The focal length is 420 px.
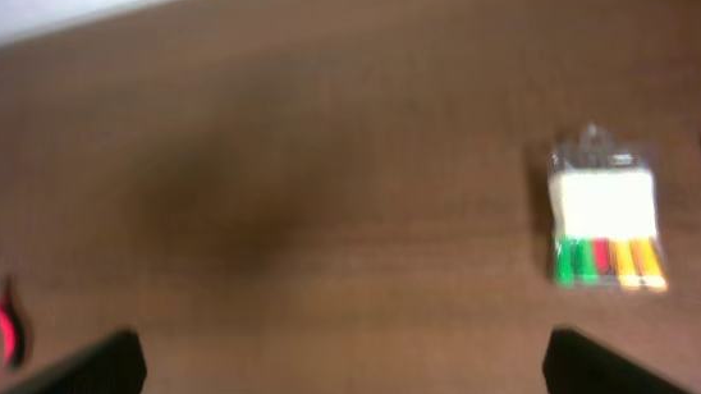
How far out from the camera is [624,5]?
411mm

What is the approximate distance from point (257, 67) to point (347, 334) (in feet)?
1.07

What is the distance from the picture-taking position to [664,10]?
0.40 meters

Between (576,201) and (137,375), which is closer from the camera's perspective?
(137,375)

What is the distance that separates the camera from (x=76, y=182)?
0.48m

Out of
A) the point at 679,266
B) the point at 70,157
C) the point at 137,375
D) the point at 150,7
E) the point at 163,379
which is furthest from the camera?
the point at 150,7

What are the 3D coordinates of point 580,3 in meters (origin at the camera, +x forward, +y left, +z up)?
(0.424, -0.232, 0.196)

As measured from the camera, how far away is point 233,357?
1.142ft

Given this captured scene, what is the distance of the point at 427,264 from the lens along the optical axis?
0.34 metres

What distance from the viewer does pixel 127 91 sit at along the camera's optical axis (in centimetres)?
52.7

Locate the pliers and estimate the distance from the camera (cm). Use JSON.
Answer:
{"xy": [5, 330], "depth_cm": 39.9}

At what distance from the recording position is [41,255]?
44.3 centimetres

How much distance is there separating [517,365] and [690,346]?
111 millimetres

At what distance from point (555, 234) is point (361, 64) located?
26.4 centimetres

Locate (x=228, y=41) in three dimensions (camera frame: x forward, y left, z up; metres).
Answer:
(0.521, 0.156, 0.198)

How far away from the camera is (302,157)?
0.42 meters

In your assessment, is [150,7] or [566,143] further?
[150,7]

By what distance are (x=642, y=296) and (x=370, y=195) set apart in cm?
22.1
